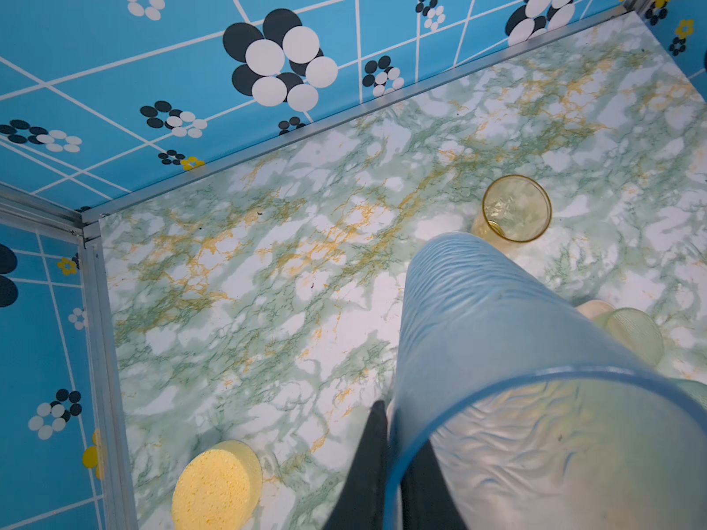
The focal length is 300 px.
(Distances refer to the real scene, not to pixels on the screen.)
Point 419,142 and point 141,183 sit about 519 mm from each other.
Relative to the camera, point 690,273 sits at a depth of 401 mm.
From the viewpoint of this photo, point 419,142 is 519 mm away.
The depth at point 78,217 is 611 mm.
Point 141,183 sits 598 mm from the camera.
In this photo, of point 248,257 and point 278,465, the one closer to the camera is point 278,465.
distance from point 78,217 to point 278,465 is roughly 547 mm
